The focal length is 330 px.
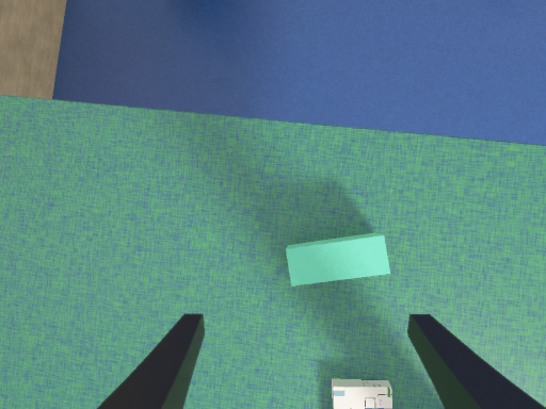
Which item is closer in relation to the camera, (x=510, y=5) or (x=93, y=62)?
(x=510, y=5)

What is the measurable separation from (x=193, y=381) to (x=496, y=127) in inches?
52.08

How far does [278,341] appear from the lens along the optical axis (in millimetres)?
459

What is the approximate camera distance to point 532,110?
1208mm

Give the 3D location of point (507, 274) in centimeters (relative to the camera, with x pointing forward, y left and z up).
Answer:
(42.9, -30.6, -9.1)

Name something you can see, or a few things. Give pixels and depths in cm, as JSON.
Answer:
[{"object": "block", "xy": [337, 259], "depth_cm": 39.8}]

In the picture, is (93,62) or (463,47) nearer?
(463,47)

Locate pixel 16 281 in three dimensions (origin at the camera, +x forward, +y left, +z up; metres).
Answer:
(0.508, 0.398, -0.120)

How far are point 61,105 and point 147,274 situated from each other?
297 mm

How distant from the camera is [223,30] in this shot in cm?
135.6

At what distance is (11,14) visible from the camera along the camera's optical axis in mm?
1202

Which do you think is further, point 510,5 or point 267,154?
point 510,5

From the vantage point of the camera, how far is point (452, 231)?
0.439 m

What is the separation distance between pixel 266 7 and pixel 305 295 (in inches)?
50.61

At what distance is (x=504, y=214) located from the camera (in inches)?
17.01

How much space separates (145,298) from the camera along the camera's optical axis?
48.3 centimetres

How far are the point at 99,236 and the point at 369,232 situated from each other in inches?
15.65

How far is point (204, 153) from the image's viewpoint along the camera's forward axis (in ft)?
1.582
